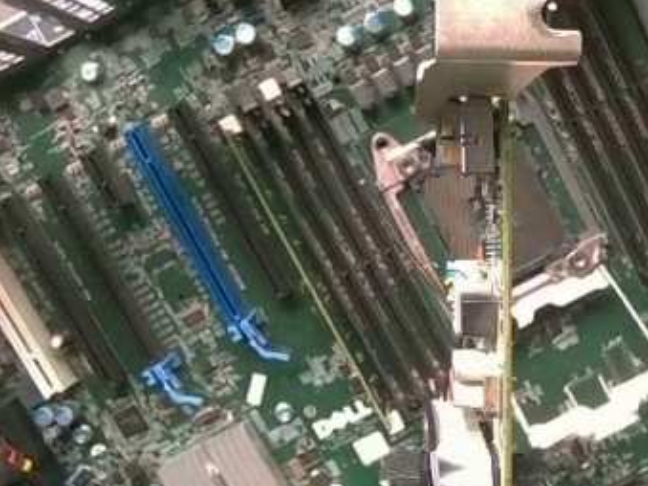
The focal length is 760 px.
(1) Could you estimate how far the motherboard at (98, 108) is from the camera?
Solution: Approximately 12.9 inches.
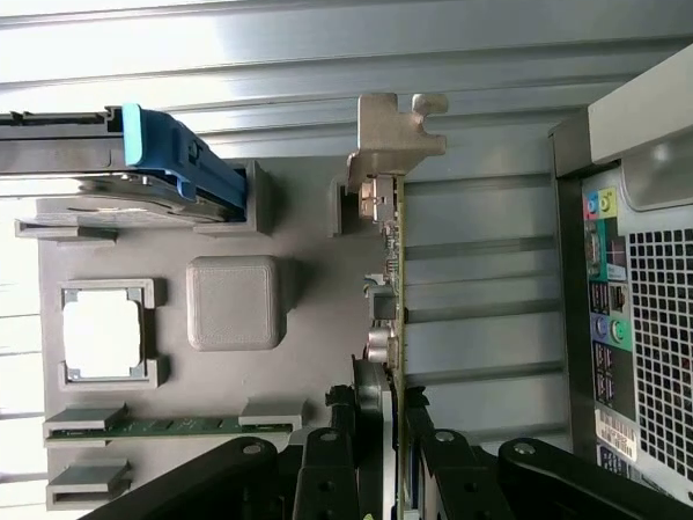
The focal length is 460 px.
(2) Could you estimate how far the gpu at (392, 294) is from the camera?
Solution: Approximately 6.1 inches.
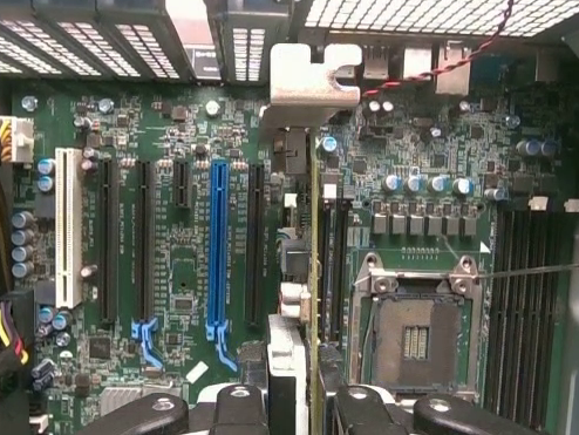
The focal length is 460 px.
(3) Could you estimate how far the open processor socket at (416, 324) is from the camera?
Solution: Approximately 10.6 inches.
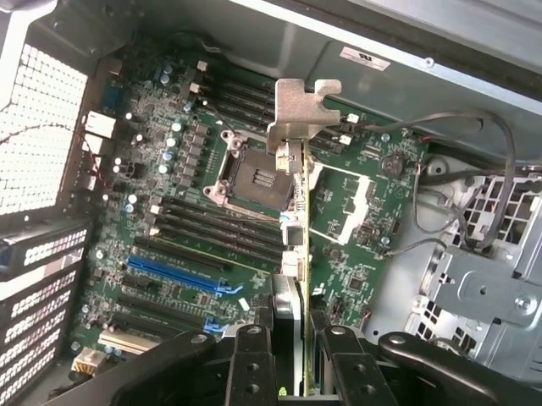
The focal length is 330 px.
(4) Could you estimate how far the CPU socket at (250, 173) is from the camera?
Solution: Approximately 12.5 inches.
